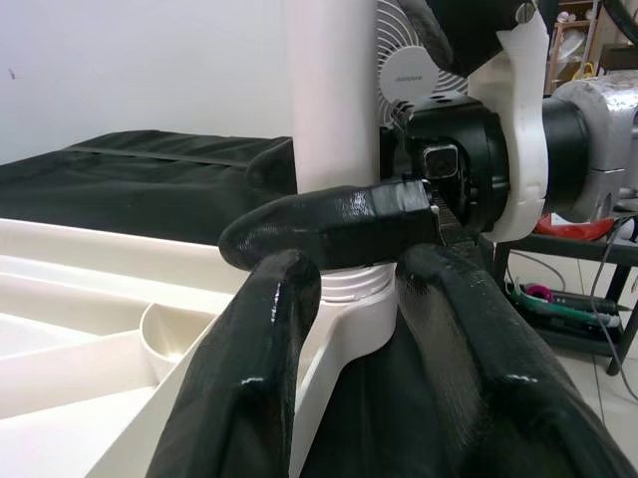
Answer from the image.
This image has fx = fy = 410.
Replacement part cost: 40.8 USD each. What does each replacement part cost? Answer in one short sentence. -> Each replacement part costs 40.8 USD.
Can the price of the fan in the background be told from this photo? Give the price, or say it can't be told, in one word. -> Unknown
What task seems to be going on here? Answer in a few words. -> Fitting a white leg to a plastic frame
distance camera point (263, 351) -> 6.3 centimeters
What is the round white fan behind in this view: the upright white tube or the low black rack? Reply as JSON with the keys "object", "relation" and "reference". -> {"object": "round white fan", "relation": "behind", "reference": "upright white tube"}
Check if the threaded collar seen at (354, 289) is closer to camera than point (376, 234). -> no
